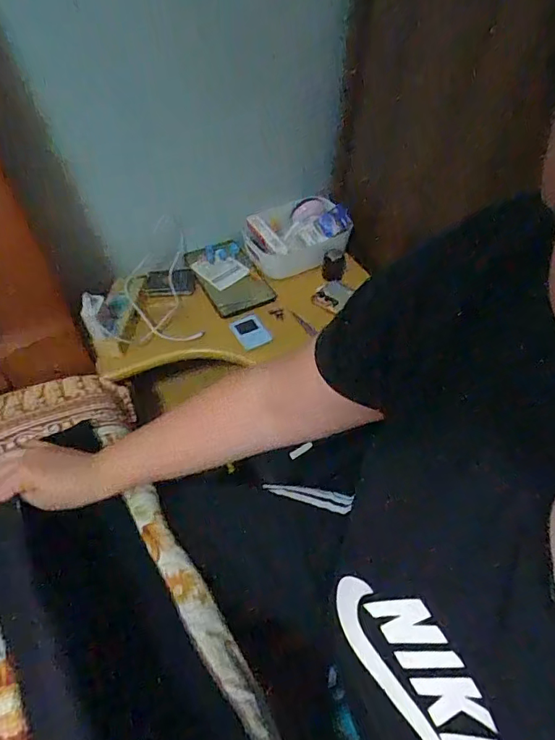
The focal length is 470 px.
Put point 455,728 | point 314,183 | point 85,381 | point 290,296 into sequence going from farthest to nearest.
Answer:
point 314,183, point 290,296, point 85,381, point 455,728

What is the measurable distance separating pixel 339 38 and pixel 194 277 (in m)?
0.48

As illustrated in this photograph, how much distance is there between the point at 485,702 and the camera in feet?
0.78

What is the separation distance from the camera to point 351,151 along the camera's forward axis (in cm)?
90.1

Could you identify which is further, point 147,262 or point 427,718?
point 147,262

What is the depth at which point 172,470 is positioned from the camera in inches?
19.21

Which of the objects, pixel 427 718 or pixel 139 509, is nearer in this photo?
pixel 427 718

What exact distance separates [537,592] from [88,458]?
1.360ft

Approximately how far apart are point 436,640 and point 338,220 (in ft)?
2.71

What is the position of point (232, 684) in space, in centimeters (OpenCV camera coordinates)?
(-5.0, 34.8, 52.4)

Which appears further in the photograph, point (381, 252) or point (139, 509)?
point (381, 252)

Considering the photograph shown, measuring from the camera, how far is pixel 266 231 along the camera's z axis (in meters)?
0.93

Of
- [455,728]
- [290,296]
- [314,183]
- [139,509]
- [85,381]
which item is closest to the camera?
[455,728]

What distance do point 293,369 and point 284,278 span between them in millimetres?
545

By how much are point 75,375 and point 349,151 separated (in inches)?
25.47

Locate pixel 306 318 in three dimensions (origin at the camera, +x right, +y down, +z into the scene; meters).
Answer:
(0.058, -0.101, 0.929)

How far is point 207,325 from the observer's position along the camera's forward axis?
2.847 ft

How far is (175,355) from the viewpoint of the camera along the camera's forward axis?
2.741ft

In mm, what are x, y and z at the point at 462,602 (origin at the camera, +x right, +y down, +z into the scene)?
(99, 125, 254)

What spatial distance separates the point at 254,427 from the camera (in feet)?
1.50

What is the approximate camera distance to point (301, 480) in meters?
0.63

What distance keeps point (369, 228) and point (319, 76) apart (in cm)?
28.8

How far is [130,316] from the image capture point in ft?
2.72
